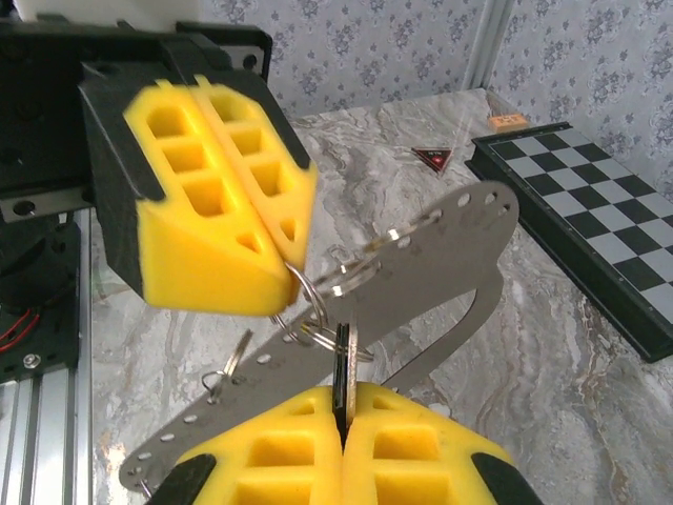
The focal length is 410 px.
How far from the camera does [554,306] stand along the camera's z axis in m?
0.459

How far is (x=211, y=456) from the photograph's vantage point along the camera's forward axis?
2.52 inches

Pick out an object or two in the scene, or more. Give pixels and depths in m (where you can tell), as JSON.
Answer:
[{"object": "key", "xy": [342, 363], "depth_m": 0.085}, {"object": "keyring", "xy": [303, 297]}, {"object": "perforated metal plate", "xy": [463, 247]}]

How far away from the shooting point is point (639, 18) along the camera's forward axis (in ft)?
1.806

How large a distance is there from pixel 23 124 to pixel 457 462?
134mm

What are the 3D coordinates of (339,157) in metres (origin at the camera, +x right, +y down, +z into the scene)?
(0.002, -0.146, 0.629)

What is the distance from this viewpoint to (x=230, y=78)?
0.121m

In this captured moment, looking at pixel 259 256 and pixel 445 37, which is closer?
pixel 259 256

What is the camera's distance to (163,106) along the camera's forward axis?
0.341ft

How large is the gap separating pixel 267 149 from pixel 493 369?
14.45 inches

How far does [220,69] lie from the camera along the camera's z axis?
0.400 ft

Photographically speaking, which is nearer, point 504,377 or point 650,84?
point 504,377

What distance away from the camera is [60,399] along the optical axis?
0.367 meters

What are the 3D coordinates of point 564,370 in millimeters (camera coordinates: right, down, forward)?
(226, 118, 407)

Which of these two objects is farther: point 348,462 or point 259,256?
point 259,256

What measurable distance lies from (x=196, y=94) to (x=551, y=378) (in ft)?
1.369

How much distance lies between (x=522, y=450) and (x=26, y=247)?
470 millimetres

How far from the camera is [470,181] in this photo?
60.3 centimetres
